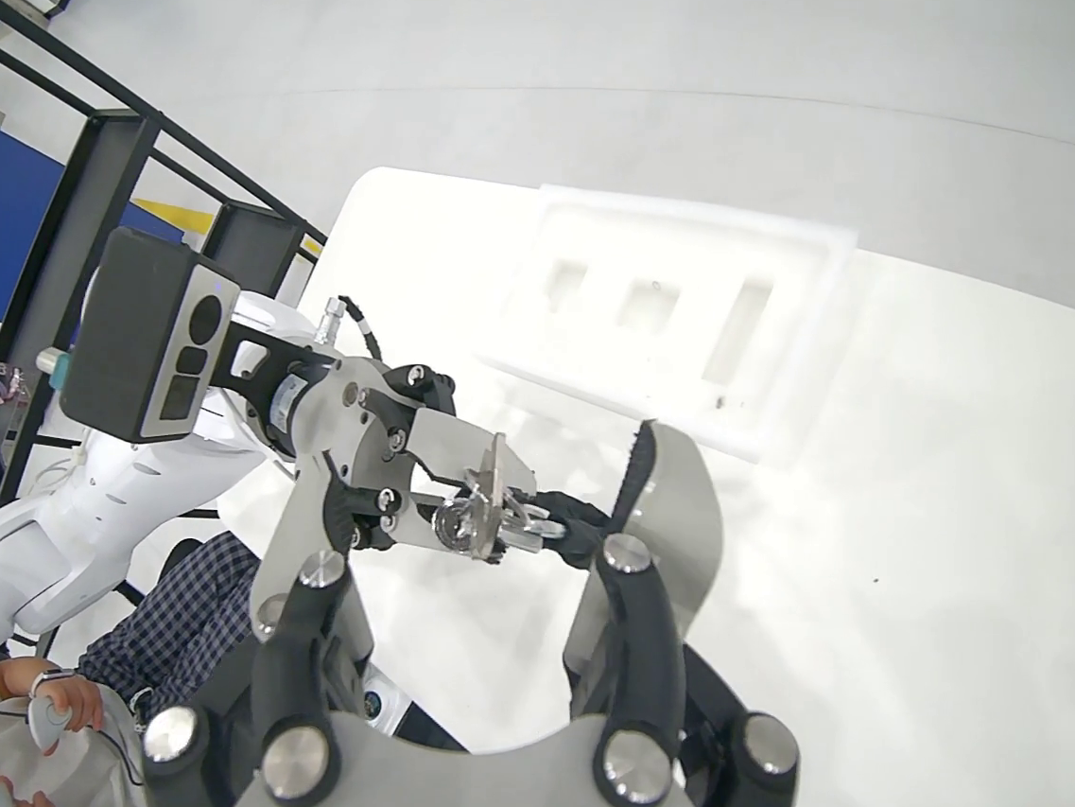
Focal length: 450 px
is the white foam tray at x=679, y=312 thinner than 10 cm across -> no
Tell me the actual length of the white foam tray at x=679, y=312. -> close to 29.5 cm
